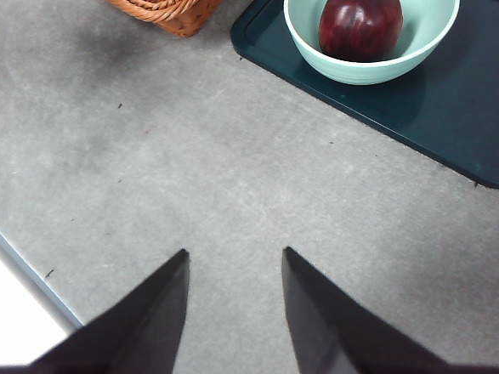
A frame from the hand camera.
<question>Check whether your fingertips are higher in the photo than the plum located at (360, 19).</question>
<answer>No.</answer>
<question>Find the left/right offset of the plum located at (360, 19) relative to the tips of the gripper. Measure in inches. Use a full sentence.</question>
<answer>Taken left-right from the claw, the plum located at (360, 19) is located 3.5 inches right.</answer>
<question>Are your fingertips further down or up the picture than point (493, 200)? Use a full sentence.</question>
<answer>In the picture, the fingertips appear further down.</answer>
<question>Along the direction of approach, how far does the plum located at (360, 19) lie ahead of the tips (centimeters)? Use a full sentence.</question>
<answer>The approach-axis offset between the TCP and the plum located at (360, 19) is 18.9 centimeters.</answer>
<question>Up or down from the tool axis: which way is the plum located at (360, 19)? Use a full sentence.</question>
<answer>To aim directly at the plum located at (360, 19), the end effector must shift, in its own frame, up.</answer>
